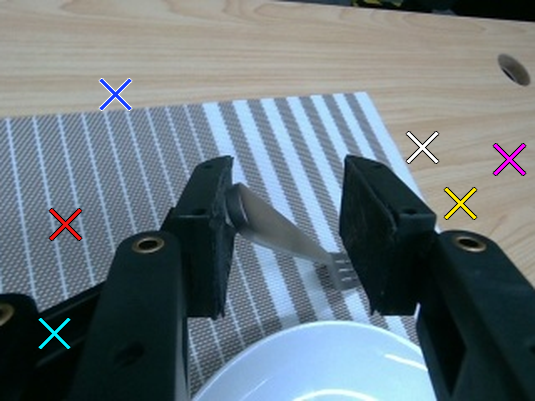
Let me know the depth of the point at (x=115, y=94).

23.4 cm.

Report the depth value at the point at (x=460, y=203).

30.0 cm.

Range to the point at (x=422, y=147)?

31.3 cm.

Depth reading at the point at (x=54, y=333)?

6.5 cm.

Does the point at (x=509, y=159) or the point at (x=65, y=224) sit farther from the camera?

The point at (x=509, y=159).

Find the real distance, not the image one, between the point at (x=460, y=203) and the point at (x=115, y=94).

27.6 cm.

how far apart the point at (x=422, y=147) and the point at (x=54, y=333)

30.9 cm.

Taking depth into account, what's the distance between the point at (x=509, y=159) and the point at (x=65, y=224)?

38.0 cm.

